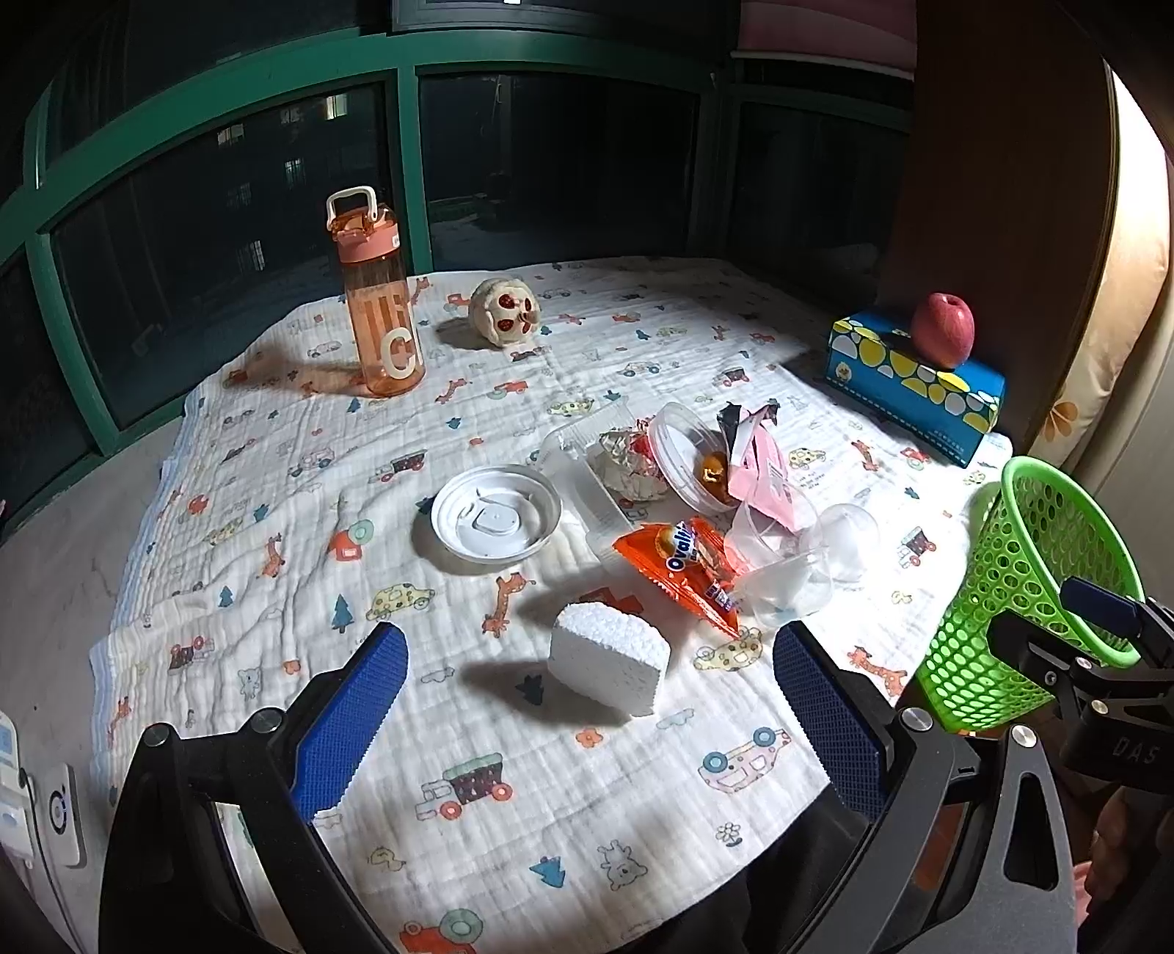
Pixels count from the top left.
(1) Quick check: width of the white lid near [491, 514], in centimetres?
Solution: 9.7 centimetres.
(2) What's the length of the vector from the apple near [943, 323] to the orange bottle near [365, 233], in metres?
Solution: 0.593 metres.
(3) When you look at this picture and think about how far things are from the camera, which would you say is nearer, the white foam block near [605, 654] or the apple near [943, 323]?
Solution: The white foam block.
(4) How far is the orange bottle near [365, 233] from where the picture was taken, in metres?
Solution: 0.335 metres.
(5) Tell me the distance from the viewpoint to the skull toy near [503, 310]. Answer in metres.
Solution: 0.502 metres.
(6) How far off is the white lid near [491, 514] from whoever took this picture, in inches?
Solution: 13.2 inches.
